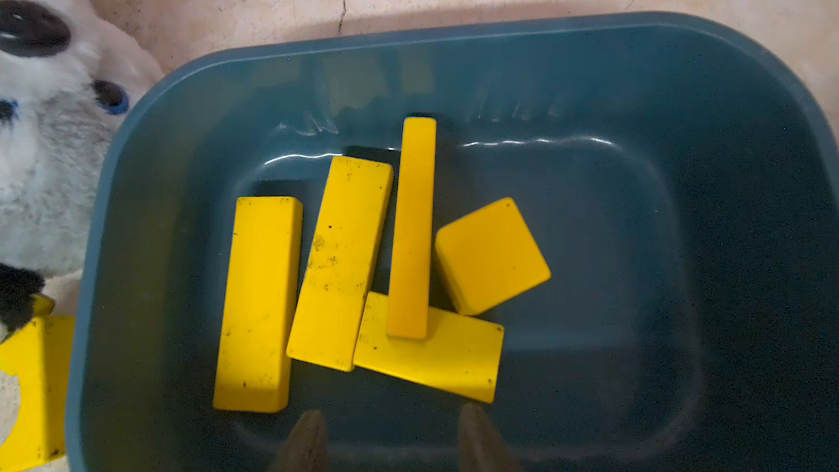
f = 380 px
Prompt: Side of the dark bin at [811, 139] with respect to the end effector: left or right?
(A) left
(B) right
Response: (B)

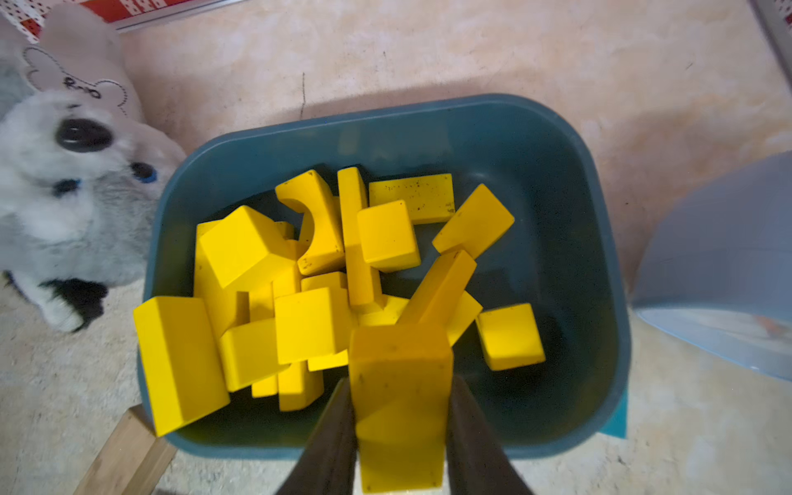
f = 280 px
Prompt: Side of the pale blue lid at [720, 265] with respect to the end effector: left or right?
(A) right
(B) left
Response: (A)

